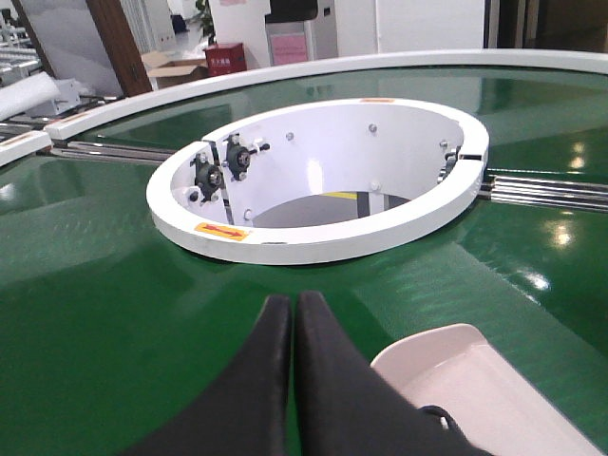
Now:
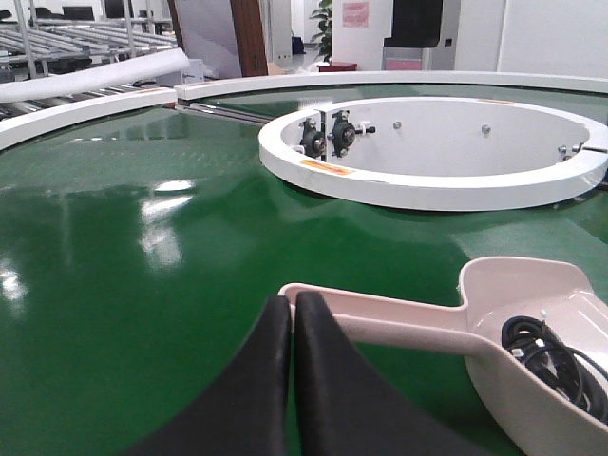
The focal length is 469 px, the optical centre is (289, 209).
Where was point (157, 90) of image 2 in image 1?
[26, 137]
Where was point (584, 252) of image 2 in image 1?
[475, 286]
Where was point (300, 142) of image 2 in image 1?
[194, 182]
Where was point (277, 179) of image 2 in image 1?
[174, 245]
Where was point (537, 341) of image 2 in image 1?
hidden
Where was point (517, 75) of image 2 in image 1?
[394, 55]
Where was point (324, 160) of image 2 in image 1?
[224, 191]
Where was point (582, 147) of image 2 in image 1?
[460, 153]
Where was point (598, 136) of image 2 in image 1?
[471, 136]
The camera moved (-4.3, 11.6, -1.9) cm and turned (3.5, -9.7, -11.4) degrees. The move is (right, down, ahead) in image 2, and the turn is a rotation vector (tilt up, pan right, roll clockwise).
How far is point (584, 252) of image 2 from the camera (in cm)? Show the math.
Match in image 1: (475, 286)
Lens distortion: small
Corrected for the turn = (475, 286) rotated by (-3.5, 9.7, 11.4) degrees = (553, 371)
Shift in y = 371 - 252 = 119 px
Pixels from centre = 371 - 209 = 162 px
Depth = (focal length * move down - pixels from centre * move ahead) / shift = (469 * 11.6 - 162 * (-1.9)) / 119 = (5440.4 - (-307.8)) / 119 = 5748.2 / 119 = 48.3 cm
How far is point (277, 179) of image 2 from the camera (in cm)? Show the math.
Match in image 1: (174, 245)
Lens distortion: small
Corrected for the turn = (174, 245) rotated by (-3.5, 9.7, 11.4) degrees = (247, 257)
Shift in y = 257 - 179 = 78 px
Pixels from centre = 257 - 209 = 48 px
Depth = (focal length * move down - pixels from centre * move ahead) / shift = (469 * 11.6 - 48 * (-1.9)) / 78 = (5440.4 - (-91.2)) / 78 = 5531.6 / 78 = 70.9 cm
